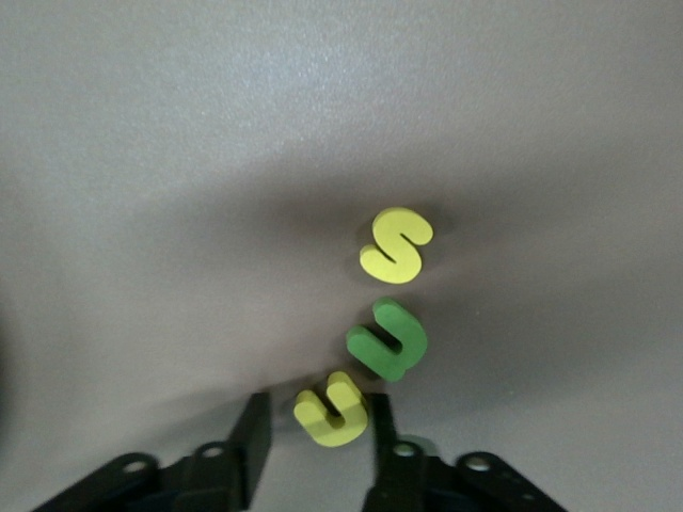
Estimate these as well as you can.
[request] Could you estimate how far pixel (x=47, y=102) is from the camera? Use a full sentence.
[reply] Pixel (x=47, y=102) sits 5.1 in from the camera.
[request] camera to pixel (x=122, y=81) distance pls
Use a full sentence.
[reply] From the lens, pixel (x=122, y=81) is about 5.0 in away.
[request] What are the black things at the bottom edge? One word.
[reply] Gripper
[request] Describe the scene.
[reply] Three colourful letter-shaped pieces lie in a rough column on a plain grey surface: a yellow S at the top, a green U-like or J-like piece in the middle and a yellow U-like piece at the bottom. Two black gripper fingers reach in from the bottom edge, on either side of the lowest piece. Soft shadows fall across the surface.
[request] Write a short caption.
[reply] A black gripper reaches toward three yellow and green letter shapes on a grey surface.
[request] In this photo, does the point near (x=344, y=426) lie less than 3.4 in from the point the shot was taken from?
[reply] nope
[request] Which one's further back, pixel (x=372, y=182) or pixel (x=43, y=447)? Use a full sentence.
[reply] Comparing pixel (x=372, y=182) with pixel (x=43, y=447), the object at greater depth is pixel (x=43, y=447).
